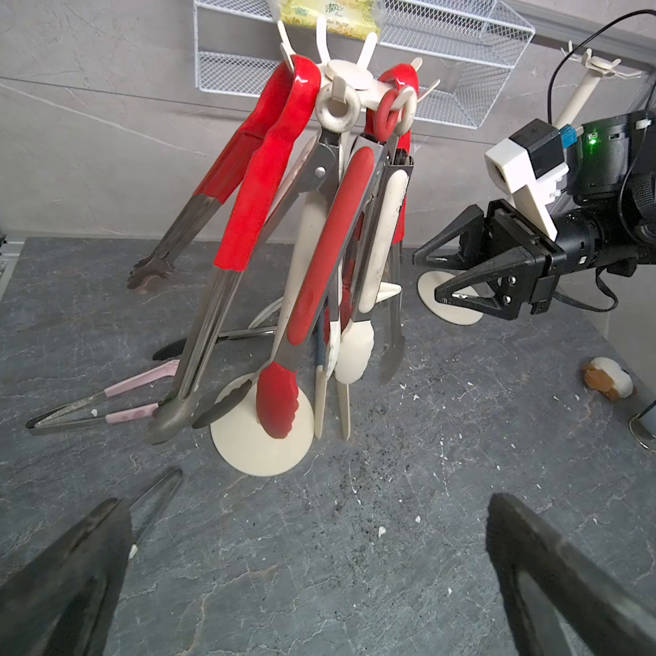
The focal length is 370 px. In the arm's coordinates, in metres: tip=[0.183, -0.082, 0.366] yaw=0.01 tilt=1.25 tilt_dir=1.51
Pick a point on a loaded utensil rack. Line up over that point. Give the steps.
Loaded utensil rack: at (256, 461)
Going straight down, the gripper lands at: (231, 648)
Offset right in the image ≈ 0.008 m
Offset up in the image ≈ 0.167 m
Image right, in the arm's axes = (cos(yaw), sin(yaw)) = (cos(0.01), sin(0.01)) = (1.000, 0.010)
Image up, in the arm's axes = (-sin(yaw), cos(yaw)) = (-0.010, 1.000)
Move = offset right * image right + offset up * image up = 0.008 * (1.000, 0.010) + 0.167 * (-0.010, 1.000) = (0.006, 0.167) m
Goal = tip + move = (0.183, -0.082) + (0.006, 0.167) = (0.189, 0.085) m
Length of the move = sqrt(0.006^2 + 0.167^2) = 0.167 m
Lined up already (within 0.02 m)? 0.167 >= 0.02, so no
